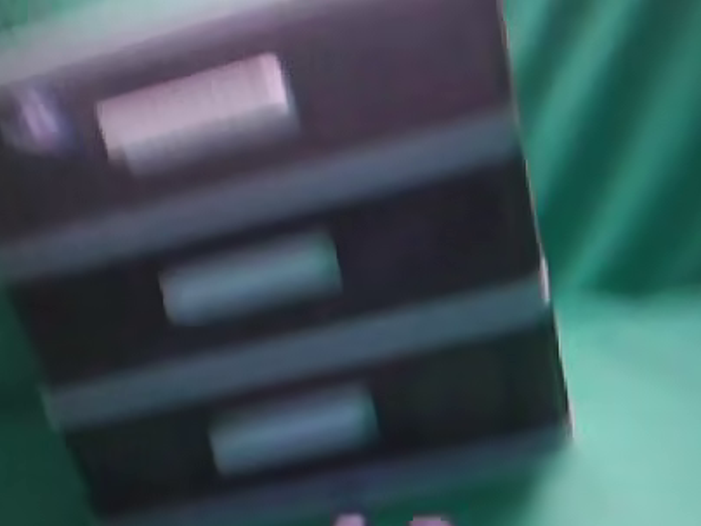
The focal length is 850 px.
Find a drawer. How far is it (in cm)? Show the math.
Pixel: (196, 111)
Opposite edges: (200, 7), (234, 179)
Apparent size = sqrt((234 - 200)^2 + (179 - 7)^2) = 175 px
Physical size: about 9.1 cm
Depth = focal length * physical size / apparent size = 850 * 9.1 / 175 = 44.2 cm
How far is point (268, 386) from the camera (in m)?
0.531
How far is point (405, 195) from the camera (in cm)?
47.8
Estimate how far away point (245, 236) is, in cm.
49.5
